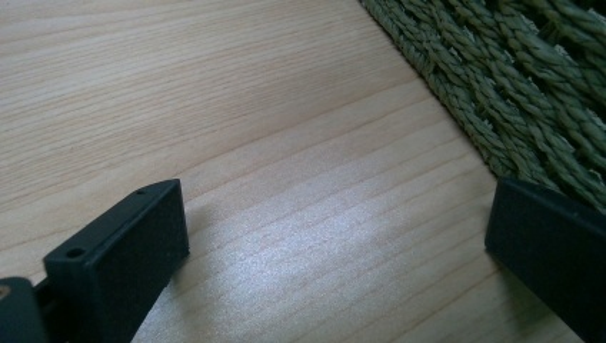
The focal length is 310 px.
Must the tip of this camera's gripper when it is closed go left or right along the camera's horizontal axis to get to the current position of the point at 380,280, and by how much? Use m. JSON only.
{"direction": "right", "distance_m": 0.023}

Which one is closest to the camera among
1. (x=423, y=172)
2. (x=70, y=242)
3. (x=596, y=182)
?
(x=70, y=242)

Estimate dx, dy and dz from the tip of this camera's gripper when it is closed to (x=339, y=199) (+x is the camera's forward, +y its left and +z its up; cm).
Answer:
(3.1, -0.7, -0.5)

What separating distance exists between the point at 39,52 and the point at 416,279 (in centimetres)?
22.8

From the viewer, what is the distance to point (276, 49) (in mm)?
179

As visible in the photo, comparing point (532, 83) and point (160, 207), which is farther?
point (532, 83)

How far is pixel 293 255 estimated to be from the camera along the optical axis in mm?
134

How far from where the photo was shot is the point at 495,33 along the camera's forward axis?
5.25 inches

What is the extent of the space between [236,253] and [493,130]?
0.133 metres

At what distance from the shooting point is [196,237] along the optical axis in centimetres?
13.4

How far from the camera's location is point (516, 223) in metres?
0.097

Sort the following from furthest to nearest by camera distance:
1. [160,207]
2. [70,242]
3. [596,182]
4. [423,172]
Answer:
1. [423,172]
2. [596,182]
3. [160,207]
4. [70,242]

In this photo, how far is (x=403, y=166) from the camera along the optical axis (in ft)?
0.503

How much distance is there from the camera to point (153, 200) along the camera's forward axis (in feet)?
0.264

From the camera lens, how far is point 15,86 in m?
0.161

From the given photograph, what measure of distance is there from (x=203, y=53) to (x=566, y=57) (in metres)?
0.166

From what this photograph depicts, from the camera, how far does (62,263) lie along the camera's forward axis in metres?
0.056

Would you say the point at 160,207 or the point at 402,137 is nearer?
the point at 160,207

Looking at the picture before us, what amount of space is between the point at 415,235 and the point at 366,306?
38 millimetres

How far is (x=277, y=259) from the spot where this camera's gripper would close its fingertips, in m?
0.041

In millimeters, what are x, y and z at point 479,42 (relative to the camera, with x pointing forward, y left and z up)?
(140, -80, 59)

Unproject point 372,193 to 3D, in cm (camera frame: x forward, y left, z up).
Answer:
(14.7, -3.3, -1.0)

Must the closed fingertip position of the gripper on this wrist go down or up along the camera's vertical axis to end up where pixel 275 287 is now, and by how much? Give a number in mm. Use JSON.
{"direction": "down", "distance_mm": 41}

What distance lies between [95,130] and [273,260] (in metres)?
0.109

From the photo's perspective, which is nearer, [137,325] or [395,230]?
[137,325]

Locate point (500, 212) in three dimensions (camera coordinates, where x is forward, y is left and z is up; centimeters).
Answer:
(10.7, -6.9, -1.4)

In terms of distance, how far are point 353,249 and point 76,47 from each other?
7.33 inches
